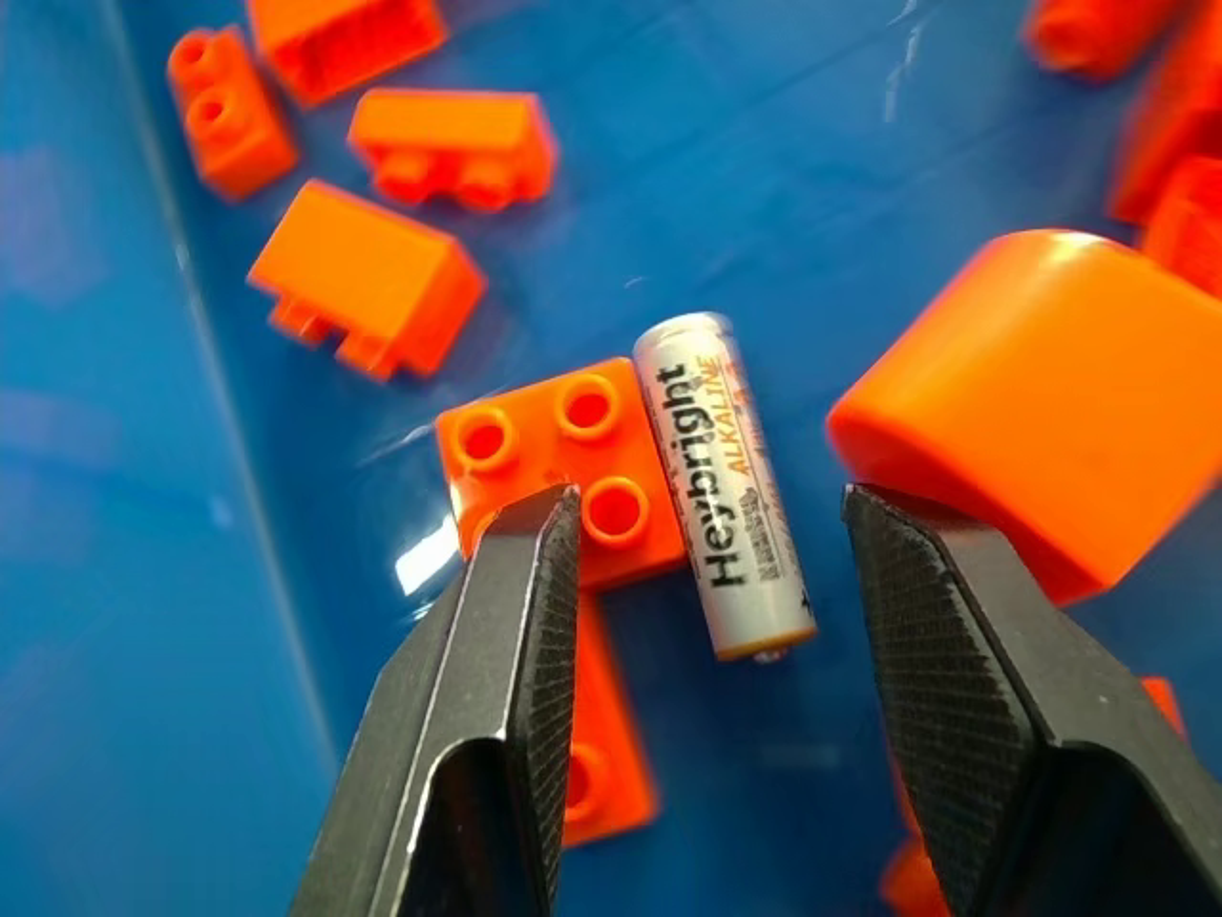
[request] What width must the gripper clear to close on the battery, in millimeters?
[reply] Approximately 15 mm.
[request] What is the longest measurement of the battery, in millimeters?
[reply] Probably 52 mm.
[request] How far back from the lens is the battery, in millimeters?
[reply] 107 mm from the camera.
